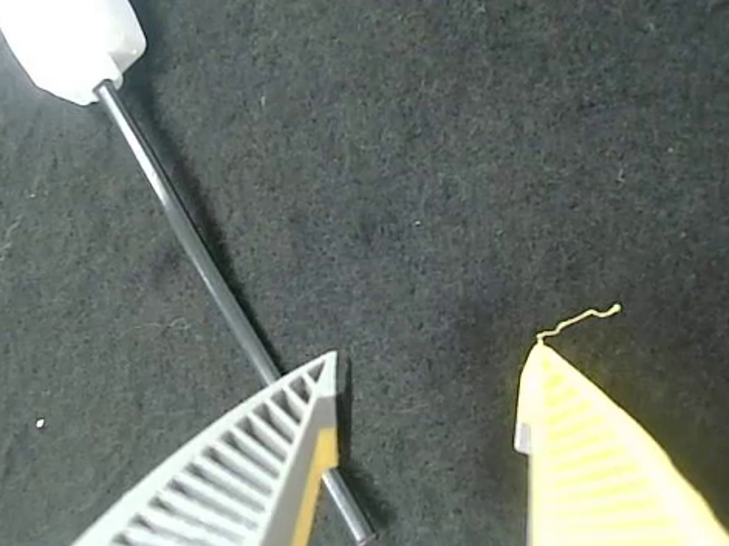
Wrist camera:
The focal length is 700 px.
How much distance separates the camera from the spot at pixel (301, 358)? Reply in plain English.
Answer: Depth: 16.2 cm.
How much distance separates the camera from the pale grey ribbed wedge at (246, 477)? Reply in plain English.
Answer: Depth: 9.7 cm.
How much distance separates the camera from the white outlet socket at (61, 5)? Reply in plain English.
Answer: Depth: 18.4 cm.
